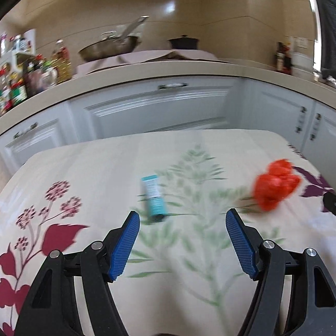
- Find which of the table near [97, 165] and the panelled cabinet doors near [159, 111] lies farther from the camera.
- the panelled cabinet doors
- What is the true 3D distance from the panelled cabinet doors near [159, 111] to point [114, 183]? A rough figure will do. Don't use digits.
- forty-five centimetres
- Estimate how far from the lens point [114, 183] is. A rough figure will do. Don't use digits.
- twenty-four centimetres
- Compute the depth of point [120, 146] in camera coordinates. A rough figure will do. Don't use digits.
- thirty-four centimetres
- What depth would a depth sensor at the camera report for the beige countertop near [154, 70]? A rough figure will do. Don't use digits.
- forty-nine centimetres
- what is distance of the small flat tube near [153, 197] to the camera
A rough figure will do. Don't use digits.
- twenty centimetres
